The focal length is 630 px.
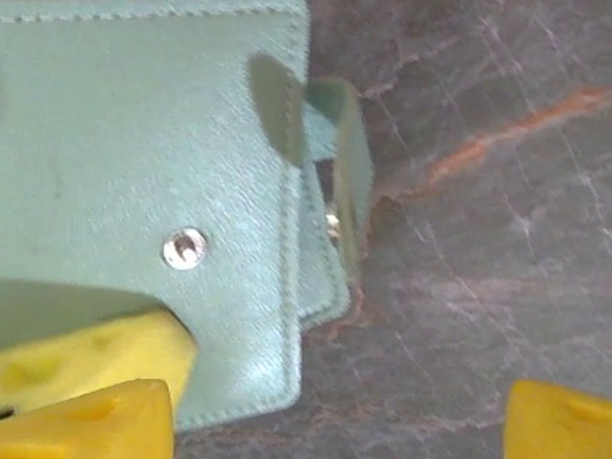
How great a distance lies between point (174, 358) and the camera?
0.14 meters

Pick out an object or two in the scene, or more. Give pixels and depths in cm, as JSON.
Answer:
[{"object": "card holder", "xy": [90, 164], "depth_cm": 11.9}]

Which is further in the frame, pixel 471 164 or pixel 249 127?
pixel 471 164

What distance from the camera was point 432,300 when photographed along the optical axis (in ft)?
0.65

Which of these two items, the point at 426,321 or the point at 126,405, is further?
the point at 426,321

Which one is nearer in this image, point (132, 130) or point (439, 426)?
point (132, 130)

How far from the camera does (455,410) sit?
0.21m

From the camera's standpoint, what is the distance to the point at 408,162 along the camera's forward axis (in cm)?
18.4

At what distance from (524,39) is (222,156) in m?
0.09

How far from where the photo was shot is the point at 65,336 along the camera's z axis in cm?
13.4

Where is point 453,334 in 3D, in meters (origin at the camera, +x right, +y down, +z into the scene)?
(0.046, 0.033, 0.197)

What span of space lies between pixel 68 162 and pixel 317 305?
70 mm

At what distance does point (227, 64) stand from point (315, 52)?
7.7cm

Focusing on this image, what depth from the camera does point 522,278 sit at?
17.9cm

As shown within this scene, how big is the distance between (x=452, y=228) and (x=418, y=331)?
39 mm

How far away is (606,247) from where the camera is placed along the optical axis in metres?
0.16

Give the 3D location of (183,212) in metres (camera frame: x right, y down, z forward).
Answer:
(-0.024, -0.004, 0.128)

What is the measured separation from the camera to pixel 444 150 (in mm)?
177
